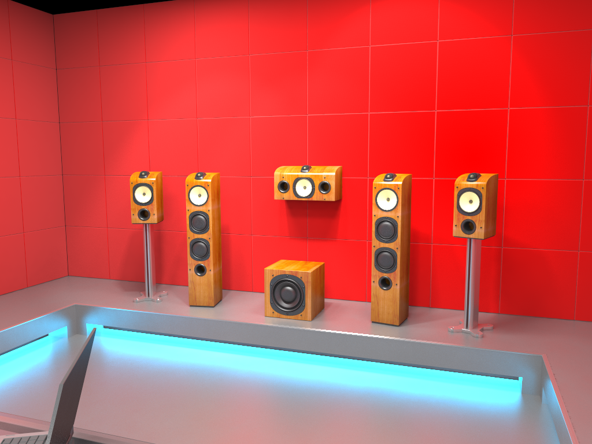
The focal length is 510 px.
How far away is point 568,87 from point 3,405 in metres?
4.09

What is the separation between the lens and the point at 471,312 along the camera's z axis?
339cm

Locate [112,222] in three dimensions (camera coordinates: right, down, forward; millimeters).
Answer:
(-1741, 3, 4862)

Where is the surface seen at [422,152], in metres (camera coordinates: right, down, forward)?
(0.95, -0.52, 3.86)

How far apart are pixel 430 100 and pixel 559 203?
1.17m

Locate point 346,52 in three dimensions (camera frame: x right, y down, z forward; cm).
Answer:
(39, -131, 396)

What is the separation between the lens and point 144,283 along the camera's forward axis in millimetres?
4782

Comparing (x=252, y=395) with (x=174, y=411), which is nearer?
(x=174, y=411)

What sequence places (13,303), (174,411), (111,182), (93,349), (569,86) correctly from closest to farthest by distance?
(174,411)
(569,86)
(93,349)
(13,303)
(111,182)

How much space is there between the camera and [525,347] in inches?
124

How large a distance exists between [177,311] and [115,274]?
4.32 feet

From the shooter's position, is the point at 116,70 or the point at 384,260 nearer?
the point at 384,260

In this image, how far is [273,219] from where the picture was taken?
432 centimetres

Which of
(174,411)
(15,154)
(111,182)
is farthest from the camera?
(111,182)

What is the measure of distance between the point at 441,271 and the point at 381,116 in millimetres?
1272

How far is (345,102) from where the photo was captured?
4.01 m

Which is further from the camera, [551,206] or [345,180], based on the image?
[345,180]

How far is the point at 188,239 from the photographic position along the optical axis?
3.96m

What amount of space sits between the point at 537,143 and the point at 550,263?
2.83ft

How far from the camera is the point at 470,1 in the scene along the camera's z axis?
3633 millimetres

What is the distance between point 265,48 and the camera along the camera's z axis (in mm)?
4166

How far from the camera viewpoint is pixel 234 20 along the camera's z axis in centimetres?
423

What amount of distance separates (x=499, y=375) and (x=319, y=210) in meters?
1.79
